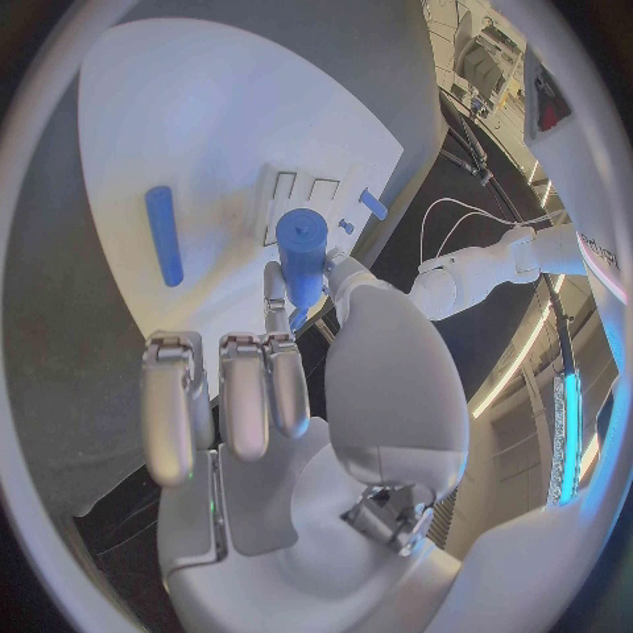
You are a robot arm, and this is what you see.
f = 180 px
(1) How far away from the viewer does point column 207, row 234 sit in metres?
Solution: 0.108 meters.
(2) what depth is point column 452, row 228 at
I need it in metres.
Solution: 0.518 meters.
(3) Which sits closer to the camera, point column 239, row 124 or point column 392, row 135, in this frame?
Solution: Point column 239, row 124.
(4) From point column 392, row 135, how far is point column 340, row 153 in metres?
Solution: 0.125 meters.
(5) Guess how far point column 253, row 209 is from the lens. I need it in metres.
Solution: 0.126 meters.
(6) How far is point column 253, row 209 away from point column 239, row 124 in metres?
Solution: 0.055 meters.
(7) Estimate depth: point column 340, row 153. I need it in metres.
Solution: 0.152 meters.
